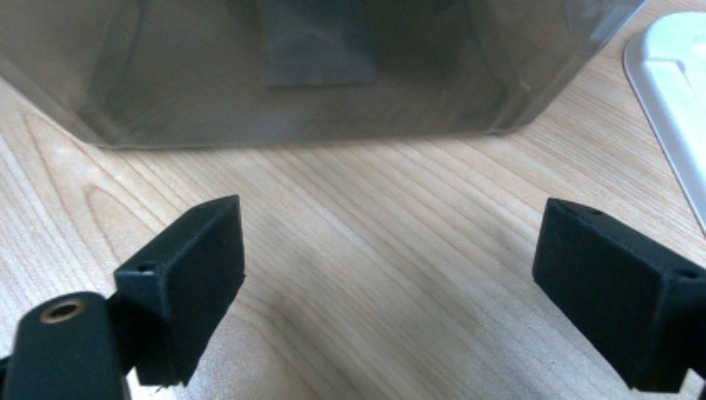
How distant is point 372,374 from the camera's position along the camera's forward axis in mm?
107

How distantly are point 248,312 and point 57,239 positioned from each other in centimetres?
7.0

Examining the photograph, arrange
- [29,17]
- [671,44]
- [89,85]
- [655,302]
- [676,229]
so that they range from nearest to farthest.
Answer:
1. [655,302]
2. [29,17]
3. [89,85]
4. [676,229]
5. [671,44]

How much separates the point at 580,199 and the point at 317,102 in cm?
10.8

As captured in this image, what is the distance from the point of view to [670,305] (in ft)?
0.198

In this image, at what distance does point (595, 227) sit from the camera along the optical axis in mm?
75

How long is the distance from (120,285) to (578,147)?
168mm

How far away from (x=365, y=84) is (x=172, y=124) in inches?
2.73

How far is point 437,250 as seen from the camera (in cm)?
12.7

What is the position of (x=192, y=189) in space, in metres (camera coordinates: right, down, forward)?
(-0.059, -0.004, 0.132)

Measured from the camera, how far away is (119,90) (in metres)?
0.110

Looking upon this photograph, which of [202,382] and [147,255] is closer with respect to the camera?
[147,255]

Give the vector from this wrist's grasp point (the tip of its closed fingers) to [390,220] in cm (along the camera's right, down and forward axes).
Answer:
(0.5, 0.1, 1.9)

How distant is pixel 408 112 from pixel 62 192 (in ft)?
0.421

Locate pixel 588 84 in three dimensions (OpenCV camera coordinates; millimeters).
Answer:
(114, -56, 173)

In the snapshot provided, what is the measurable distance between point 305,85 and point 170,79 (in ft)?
0.132

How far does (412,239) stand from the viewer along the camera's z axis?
0.129 m

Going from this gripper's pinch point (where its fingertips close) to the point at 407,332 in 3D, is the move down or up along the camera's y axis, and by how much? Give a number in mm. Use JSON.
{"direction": "down", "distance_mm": 35}

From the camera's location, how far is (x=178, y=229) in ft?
0.244

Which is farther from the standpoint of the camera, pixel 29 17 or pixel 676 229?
pixel 676 229

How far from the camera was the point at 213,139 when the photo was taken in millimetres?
137

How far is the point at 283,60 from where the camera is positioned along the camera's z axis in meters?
0.105

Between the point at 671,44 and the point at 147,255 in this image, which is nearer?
the point at 147,255

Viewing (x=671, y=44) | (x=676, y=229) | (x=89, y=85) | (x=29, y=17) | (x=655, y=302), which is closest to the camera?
(x=655, y=302)

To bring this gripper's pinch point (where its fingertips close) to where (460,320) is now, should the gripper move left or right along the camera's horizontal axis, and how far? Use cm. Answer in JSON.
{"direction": "right", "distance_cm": 2.6}

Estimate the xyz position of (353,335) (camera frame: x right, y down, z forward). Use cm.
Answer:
(0.0, 4.2, 11.2)

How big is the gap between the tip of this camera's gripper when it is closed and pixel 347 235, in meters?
0.020
